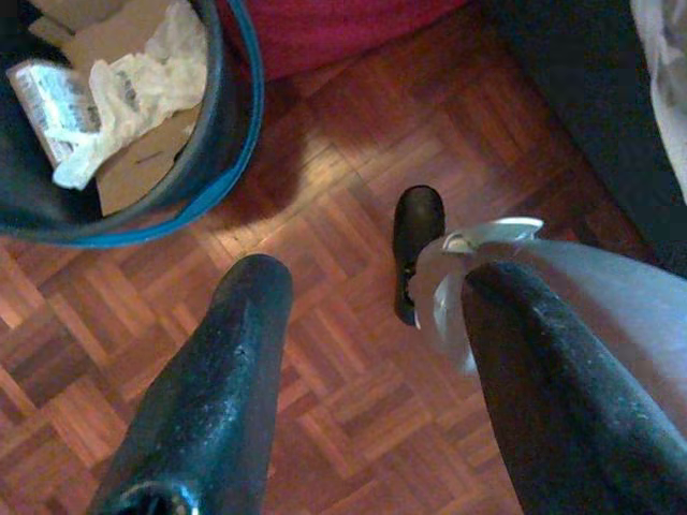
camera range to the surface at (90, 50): 0.44 meters
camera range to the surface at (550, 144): 0.59 meters
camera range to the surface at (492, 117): 0.59 meters
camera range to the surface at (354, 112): 0.60 meters
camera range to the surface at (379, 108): 0.60 meters
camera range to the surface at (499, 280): 0.09 meters
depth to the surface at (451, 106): 0.59 meters
